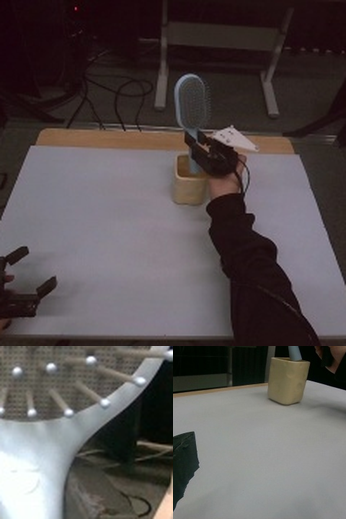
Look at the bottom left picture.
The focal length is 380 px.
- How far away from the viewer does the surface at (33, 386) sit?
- around 8.3 cm
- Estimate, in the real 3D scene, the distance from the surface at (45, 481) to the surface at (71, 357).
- around 2.8 cm
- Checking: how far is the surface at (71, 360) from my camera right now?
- around 8.4 cm
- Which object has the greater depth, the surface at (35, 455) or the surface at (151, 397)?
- the surface at (151, 397)
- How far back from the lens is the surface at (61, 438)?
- around 8.7 cm
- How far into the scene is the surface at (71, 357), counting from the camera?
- around 8.5 cm
